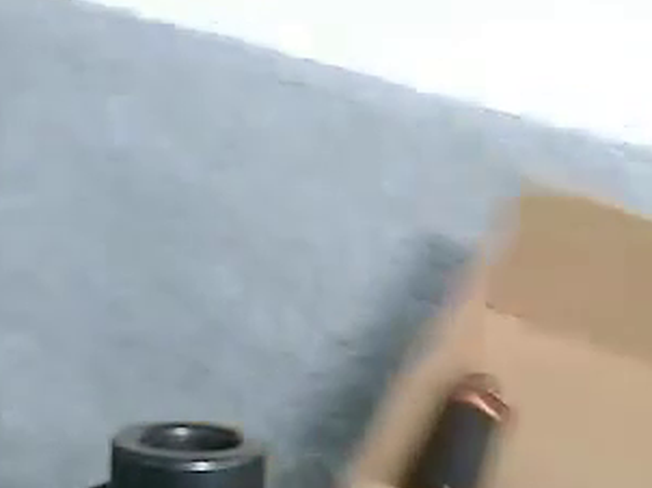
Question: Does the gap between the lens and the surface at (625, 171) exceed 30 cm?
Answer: yes

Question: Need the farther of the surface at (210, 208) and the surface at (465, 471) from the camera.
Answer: surface at (210, 208)

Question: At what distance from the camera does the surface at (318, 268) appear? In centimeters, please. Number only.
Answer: 34.2

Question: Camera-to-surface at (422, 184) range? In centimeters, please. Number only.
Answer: 39.9

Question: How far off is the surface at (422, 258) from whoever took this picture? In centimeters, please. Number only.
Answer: 35.6

